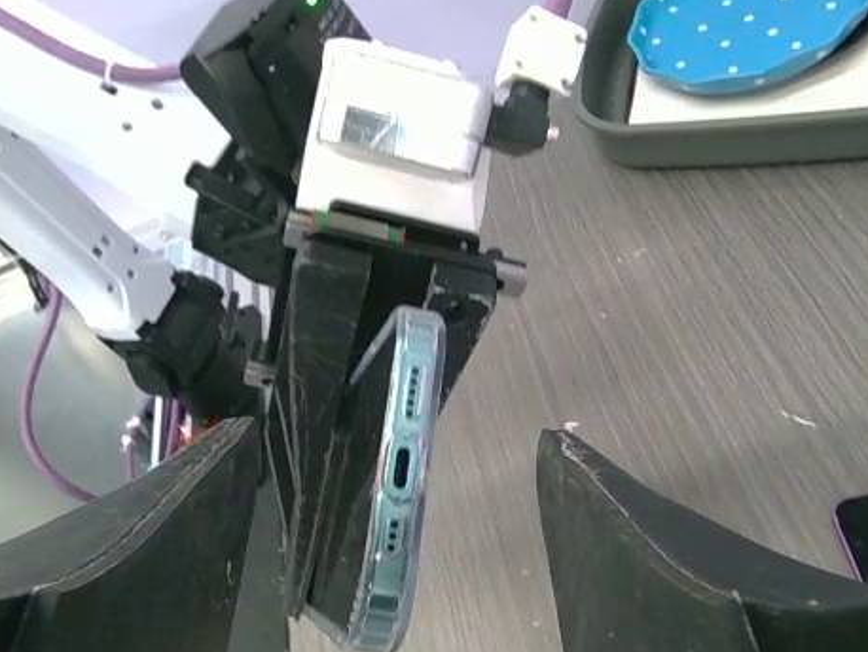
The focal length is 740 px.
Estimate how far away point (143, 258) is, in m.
0.530
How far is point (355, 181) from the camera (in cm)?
22.3
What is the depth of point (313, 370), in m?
0.234
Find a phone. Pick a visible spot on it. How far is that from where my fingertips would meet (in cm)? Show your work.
Where the fingertips would meet: at (394, 443), depth: about 14.9 cm
Phone: at (370, 563), depth: about 14.6 cm
Forward = object depth - fingertip depth = 14.6 - 14.9 = -0.3 cm
Right of the fingertips: about -0.5 cm
Down from the fingertips: about 2.3 cm
Total distance = sqrt(forward^2 + right^2 + down^2) = sqrt((-0.3)^2 + (-0.5)^2 + 2.3^2) = 2.4 cm
